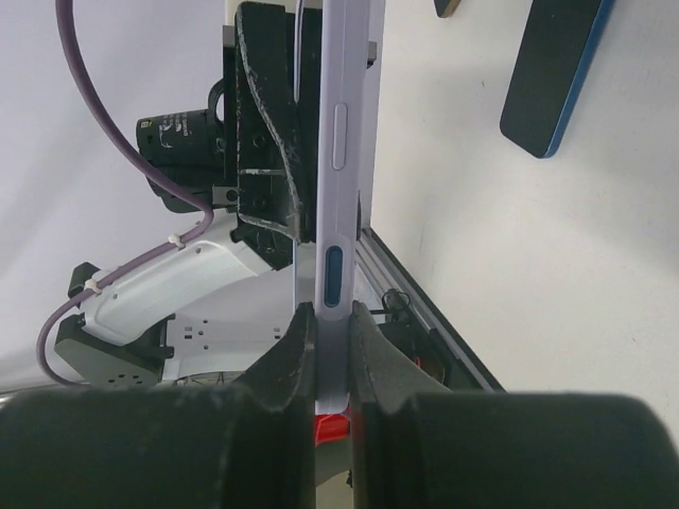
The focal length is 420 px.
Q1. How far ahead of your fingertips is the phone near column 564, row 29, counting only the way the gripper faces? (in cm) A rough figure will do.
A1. 23 cm

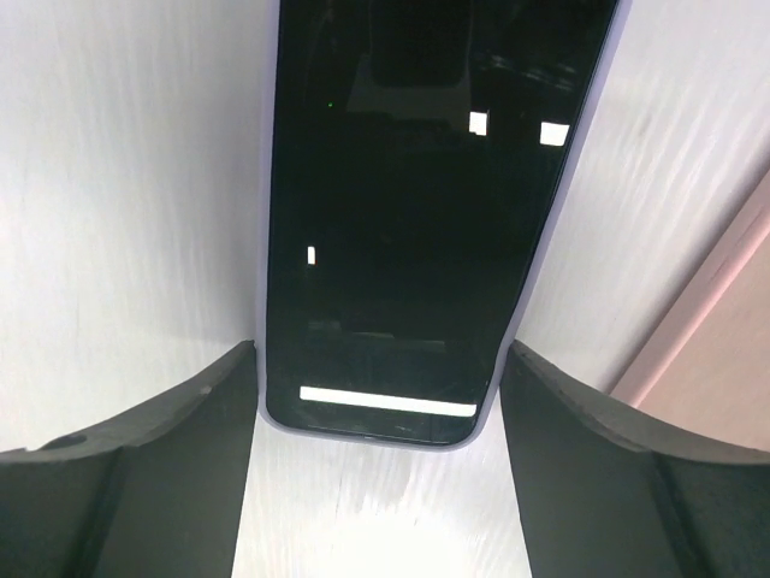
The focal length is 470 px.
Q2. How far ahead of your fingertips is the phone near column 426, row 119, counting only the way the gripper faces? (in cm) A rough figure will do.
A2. 2 cm

